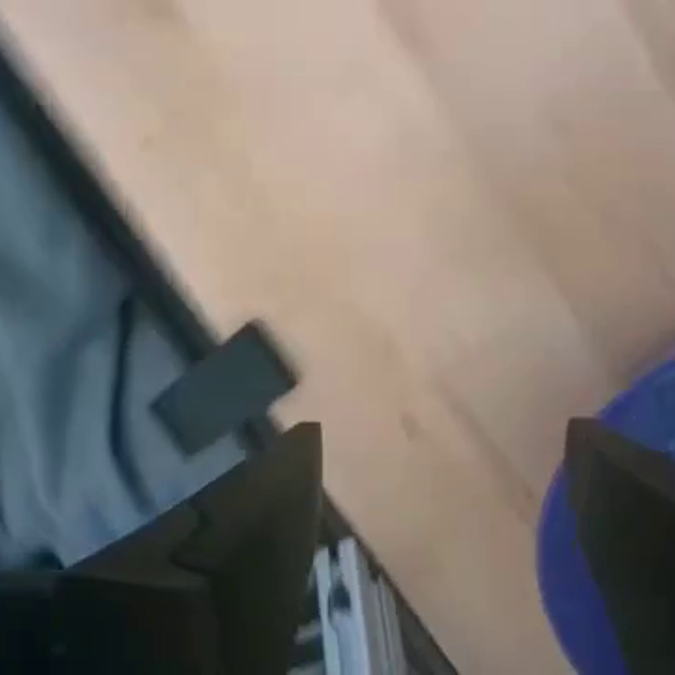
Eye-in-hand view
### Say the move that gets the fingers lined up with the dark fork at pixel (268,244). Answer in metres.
This image doesn't seem to have a dark fork in it.

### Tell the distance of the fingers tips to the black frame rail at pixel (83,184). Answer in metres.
0.164 m

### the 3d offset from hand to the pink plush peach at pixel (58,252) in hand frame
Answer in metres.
I can't find the pink plush peach in this picture.

